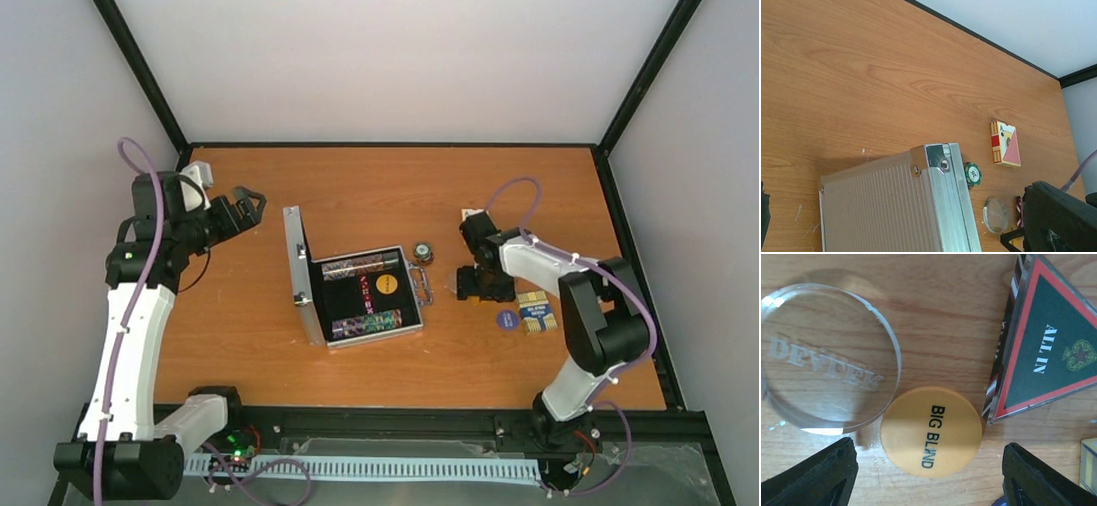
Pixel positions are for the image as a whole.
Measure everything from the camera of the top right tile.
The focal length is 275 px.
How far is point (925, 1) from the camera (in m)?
0.63
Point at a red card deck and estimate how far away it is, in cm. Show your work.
Pixel: (1005, 143)
Opposite edges: (1002, 122), (1007, 165)
Apparent size = √((1007 − 1002)² + (165 − 122)²) = 43 px
Actual size ≈ 9.5 cm
Depth = focal length × actual size ÷ apparent size = 275 × 9.5 ÷ 43 = 60.8 cm
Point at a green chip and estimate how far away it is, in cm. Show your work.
Pixel: (972, 173)
Opposite edges: (971, 163), (975, 185)
Apparent size = √((975 − 971)² + (185 − 163)²) = 22 px
Actual size ≈ 3.9 cm
Depth = focal length × actual size ÷ apparent size = 275 × 3.9 ÷ 22 = 48.8 cm
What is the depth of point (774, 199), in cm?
33.0
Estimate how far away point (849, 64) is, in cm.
45.6
